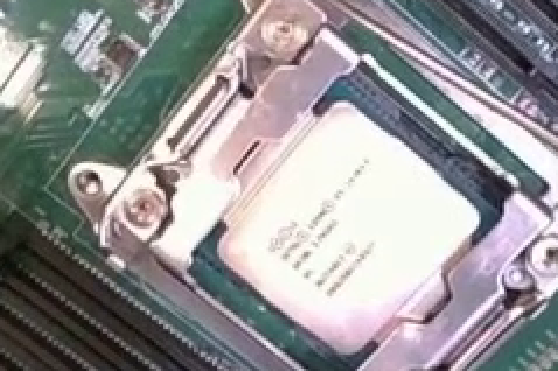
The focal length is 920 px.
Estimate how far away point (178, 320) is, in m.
0.21
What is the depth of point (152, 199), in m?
0.19
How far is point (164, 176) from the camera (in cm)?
19.2
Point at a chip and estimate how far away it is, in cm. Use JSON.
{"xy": [353, 225], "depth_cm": 18.7}
